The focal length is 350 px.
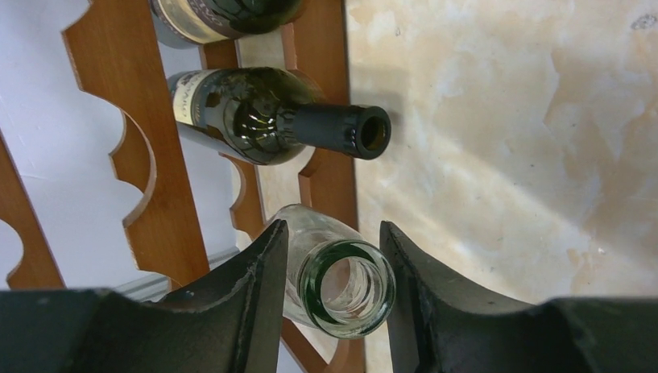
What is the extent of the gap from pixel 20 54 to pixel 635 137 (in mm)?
510

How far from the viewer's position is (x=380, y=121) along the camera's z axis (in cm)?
19.0

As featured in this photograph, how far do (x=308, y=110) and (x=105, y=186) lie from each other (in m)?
0.408

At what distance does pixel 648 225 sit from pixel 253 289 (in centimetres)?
13.3

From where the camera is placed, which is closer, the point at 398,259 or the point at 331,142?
the point at 398,259

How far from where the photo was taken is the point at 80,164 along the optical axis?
45.5cm

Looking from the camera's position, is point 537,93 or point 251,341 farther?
point 537,93

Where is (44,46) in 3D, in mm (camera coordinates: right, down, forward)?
(-304, -150, 373)

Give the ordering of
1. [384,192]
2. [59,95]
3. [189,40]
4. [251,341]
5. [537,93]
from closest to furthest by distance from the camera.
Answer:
[251,341], [537,93], [384,192], [189,40], [59,95]

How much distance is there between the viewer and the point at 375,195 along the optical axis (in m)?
0.247

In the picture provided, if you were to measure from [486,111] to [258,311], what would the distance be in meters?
0.133

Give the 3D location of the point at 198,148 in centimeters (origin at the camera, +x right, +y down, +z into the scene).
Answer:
(-19.5, -5.7, 52.4)

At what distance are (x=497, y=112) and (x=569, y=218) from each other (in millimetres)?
53

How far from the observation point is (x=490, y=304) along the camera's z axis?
0.212 feet

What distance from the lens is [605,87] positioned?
0.117m

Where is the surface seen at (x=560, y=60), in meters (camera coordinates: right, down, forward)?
(0.086, -0.047, 0.126)

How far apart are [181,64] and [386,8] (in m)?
0.290

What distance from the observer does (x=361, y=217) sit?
0.269 metres

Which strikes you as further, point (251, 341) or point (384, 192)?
point (384, 192)

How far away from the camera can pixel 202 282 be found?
0.087m

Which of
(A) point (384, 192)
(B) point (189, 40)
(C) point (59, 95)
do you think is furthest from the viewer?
(C) point (59, 95)

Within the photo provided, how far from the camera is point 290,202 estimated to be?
1.262ft

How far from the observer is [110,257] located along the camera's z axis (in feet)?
1.806
